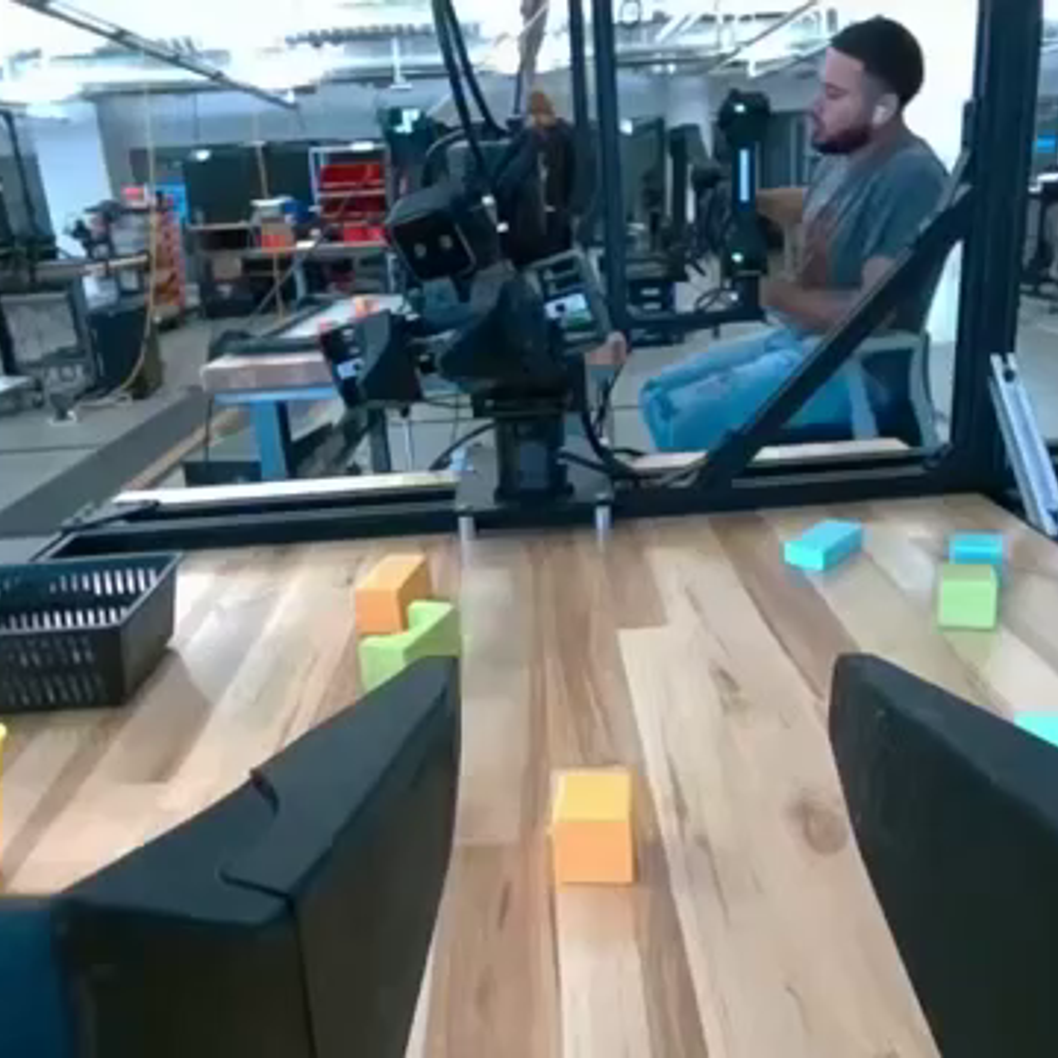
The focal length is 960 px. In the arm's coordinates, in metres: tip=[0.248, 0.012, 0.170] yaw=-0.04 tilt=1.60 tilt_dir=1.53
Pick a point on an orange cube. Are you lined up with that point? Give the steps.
Orange cube: at (589, 824)
Going straight down, the gripper lands: below the image
Gap right in the image ≈ -0.013 m
Gap up in the image ≈ 0.208 m
Image right, in the arm's axes = (cos(yaw), sin(yaw)) = (cos(-0.04), sin(-0.04)) = (0.999, -0.040)
Image up, in the arm's axes = (-sin(yaw), cos(yaw)) = (0.040, 0.999)
Move = gap right × image right + gap up × image up = -0.013 × (0.999, -0.040) + 0.208 × (0.040, 0.999) = (-0.005, 0.208) m
New position = tip + move = (0.248, 0.012) + (-0.005, 0.208) = (0.243, 0.220) m
Distance to move = √((-0.005)² + 0.208²) = 0.208 m
Lined up (within 0.02 m)? 0.208 ≥ 0.02, so no
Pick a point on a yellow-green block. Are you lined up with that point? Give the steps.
Yellow-green block: at (433, 636)
Going straight down, the gripper lands: below the image
Gap right in the image ≈ -0.098 m
Gap up in the image ≈ 0.386 m
Image right, in the arm's axes = (cos(yaw), sin(yaw)) = (cos(-0.04), sin(-0.04)) = (0.999, -0.040)
Image up, in the arm's axes = (-sin(yaw), cos(yaw)) = (0.040, 0.999)
Move = gap right × image right + gap up × image up = -0.098 × (0.999, -0.040) + 0.386 × (0.040, 0.999) = (-0.082, 0.390) m
New position = tip + move = (0.248, 0.012) + (-0.082, 0.390) = (0.166, 0.402) m
Distance to move = √((-0.082)² + 0.390²) = 0.399 m
Lined up (within 0.02 m)? 0.399 ≥ 0.02, so no
